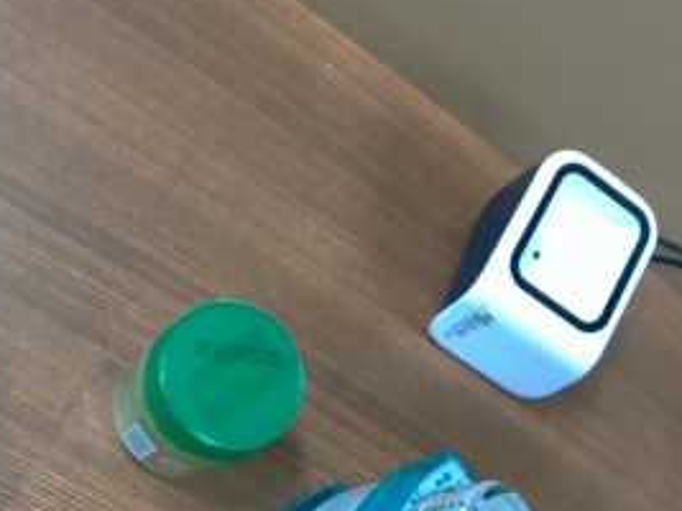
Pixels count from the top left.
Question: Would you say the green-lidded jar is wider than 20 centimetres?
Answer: no

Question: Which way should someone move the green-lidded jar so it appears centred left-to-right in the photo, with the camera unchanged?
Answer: right

